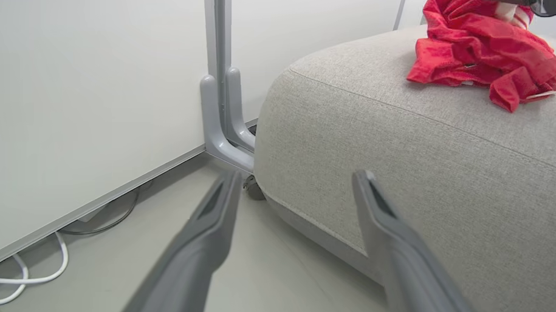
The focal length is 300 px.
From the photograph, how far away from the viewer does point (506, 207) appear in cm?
27.5

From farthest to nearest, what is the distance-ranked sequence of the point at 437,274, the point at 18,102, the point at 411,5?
the point at 411,5 > the point at 18,102 > the point at 437,274

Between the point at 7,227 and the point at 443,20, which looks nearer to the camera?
the point at 443,20

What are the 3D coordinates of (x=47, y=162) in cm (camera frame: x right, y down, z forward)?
(-34.2, 1.0, 46.2)

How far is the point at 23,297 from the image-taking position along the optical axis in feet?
1.56

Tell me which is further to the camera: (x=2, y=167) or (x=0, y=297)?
(x=0, y=297)

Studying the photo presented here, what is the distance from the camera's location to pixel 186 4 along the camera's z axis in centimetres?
54.0

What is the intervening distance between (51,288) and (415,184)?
574 millimetres

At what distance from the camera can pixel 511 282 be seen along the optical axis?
29.1cm

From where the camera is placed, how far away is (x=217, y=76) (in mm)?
676

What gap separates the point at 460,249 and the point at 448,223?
3.3cm

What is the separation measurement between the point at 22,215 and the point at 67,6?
12.17 inches

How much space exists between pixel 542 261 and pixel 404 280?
0.32 m

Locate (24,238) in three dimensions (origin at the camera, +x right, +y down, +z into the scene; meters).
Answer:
(-0.391, 0.128, 0.477)

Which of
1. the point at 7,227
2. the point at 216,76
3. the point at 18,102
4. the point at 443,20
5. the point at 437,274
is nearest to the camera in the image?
the point at 437,274

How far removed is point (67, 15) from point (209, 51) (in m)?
0.26

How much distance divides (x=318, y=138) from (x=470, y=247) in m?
0.22

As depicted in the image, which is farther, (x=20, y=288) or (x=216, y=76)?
(x=216, y=76)

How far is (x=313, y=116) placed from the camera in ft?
1.32

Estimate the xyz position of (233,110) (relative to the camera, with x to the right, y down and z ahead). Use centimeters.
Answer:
(-10.9, -11.2, 74.0)

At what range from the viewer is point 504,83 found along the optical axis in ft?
0.97

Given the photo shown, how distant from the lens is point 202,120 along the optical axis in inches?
26.99

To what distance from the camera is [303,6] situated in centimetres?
80.5
